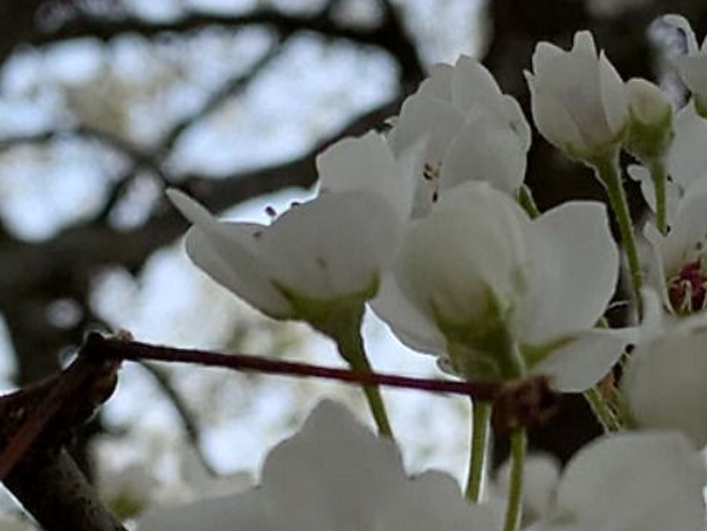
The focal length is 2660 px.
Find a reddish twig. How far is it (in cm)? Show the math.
Pixel: (299, 368)
Edge pixels: (105, 346), (500, 389)
Apparent size = √((500 - 105)² + (389 - 346)²) = 397 px
Physical size ≈ 2.7 cm
Depth = focal length × physical size / apparent size = 2660 × 2.7 / 397 = 18.1 cm
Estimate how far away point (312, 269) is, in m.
0.191
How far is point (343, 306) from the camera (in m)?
0.192
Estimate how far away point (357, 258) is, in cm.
19.0
